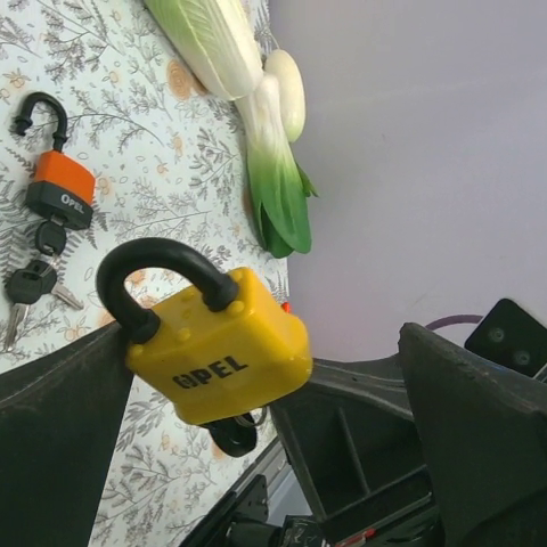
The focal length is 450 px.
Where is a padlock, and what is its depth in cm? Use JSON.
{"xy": [226, 352], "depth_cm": 12.3}
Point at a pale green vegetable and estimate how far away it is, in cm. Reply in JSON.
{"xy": [282, 65], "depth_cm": 61.2}
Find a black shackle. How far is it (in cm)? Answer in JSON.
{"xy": [135, 255], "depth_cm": 11.1}
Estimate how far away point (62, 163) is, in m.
0.307
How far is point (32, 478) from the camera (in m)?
0.087
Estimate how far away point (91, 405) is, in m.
0.115
